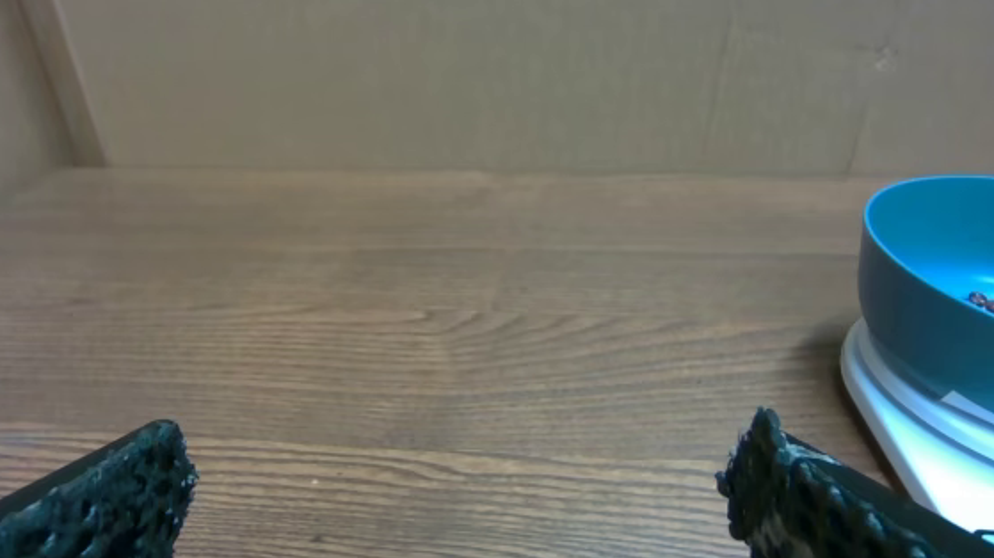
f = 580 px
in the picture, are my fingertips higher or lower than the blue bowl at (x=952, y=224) lower
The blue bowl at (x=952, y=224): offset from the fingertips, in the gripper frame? 27.9 centimeters to the right; 6.0 centimeters down; 23.5 centimeters forward
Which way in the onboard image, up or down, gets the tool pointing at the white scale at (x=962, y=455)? down
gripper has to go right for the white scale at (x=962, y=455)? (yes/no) yes
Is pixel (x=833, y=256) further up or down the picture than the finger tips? up
